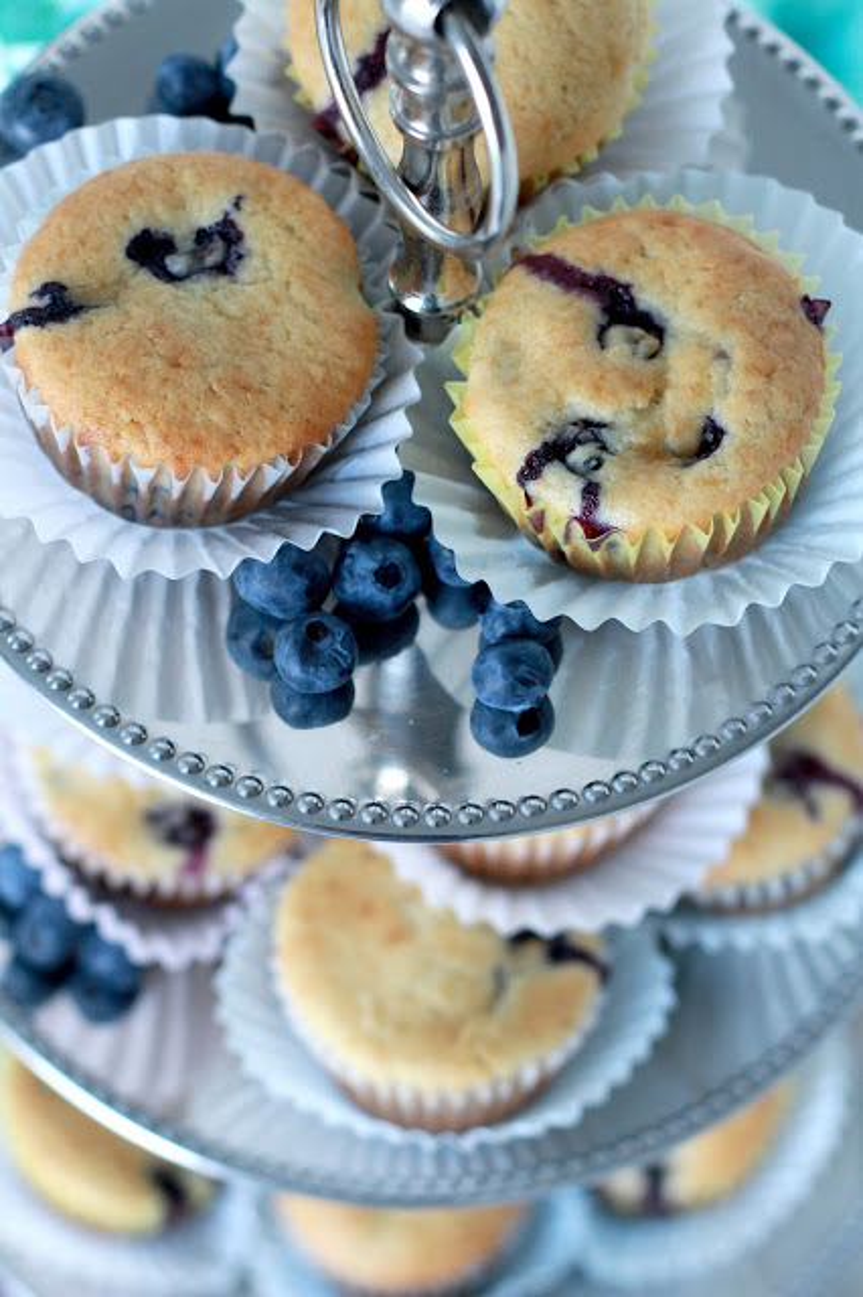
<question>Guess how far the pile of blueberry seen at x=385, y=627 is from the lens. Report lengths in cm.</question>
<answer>38.7</answer>
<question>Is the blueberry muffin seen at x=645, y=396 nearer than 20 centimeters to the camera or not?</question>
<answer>No</answer>
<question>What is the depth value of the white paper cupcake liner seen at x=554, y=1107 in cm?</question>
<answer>47.5</answer>
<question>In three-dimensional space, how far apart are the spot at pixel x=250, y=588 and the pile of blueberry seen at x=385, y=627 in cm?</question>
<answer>2.6</answer>
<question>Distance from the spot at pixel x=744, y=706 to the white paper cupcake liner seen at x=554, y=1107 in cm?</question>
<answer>13.9</answer>
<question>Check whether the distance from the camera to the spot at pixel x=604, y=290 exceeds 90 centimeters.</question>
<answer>No</answer>
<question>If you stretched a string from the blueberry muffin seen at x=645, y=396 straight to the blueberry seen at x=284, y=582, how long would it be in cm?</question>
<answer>7.1</answer>
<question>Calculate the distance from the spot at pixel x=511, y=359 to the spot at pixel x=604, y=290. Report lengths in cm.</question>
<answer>2.1</answer>
